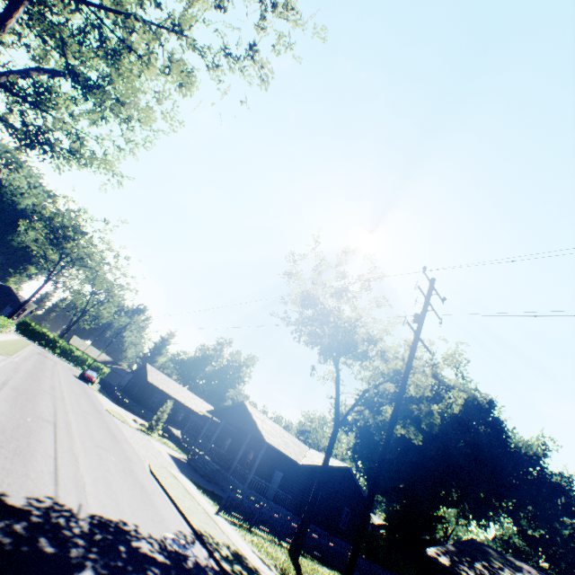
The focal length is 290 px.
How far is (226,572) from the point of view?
870 centimetres

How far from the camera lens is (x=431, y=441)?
1603 inches

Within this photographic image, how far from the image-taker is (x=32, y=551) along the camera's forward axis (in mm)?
5062

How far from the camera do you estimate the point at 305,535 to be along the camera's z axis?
1619 cm

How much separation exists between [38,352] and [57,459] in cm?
4481

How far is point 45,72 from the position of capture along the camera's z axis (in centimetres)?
1388

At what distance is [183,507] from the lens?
40.1 ft

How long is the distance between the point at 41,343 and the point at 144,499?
228 feet

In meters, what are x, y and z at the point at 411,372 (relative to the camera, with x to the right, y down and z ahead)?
(9.37, 6.39, 21.64)

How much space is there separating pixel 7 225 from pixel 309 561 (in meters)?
101

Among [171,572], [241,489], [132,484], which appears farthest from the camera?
[241,489]

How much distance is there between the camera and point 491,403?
41.1 metres

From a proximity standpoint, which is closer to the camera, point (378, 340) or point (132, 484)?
point (132, 484)

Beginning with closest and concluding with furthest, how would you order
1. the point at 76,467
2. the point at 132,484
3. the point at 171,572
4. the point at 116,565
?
the point at 116,565 < the point at 171,572 < the point at 76,467 < the point at 132,484

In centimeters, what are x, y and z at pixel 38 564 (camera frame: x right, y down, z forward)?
(-420, 467, 485)

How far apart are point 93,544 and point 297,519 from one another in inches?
914

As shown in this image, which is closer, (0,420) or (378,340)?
(0,420)

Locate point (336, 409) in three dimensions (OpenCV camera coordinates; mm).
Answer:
(3470, 8628, 20375)

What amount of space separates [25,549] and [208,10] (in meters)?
20.3

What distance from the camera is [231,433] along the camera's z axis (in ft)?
114

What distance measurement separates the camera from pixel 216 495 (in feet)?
63.4

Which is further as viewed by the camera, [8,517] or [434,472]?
[434,472]

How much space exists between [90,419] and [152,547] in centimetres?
1459
